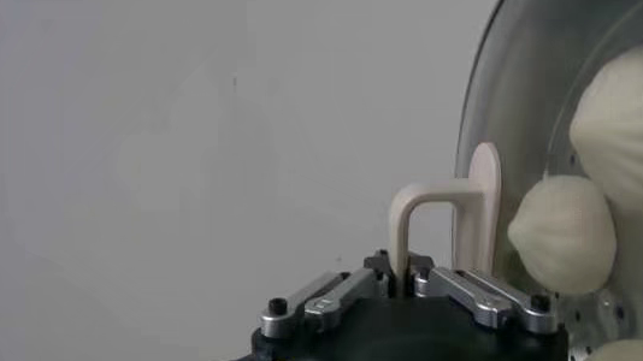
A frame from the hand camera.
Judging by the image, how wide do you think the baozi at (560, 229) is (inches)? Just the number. 2.4
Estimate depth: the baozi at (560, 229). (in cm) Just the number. 24.0
